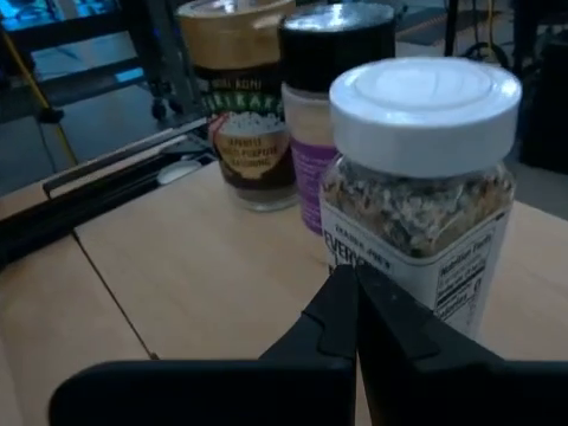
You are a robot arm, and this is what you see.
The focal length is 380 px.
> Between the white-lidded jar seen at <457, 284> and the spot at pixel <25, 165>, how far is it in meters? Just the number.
2.91
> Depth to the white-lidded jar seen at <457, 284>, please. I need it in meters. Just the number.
0.10
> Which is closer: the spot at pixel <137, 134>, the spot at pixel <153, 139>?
spot at pixel <153, 139>
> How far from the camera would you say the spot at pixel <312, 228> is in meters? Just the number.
0.19
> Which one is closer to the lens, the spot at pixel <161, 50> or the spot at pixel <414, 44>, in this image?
spot at pixel <161, 50>
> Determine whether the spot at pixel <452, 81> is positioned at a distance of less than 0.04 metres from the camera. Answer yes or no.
No
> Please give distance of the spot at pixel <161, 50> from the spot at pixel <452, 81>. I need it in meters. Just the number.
2.63
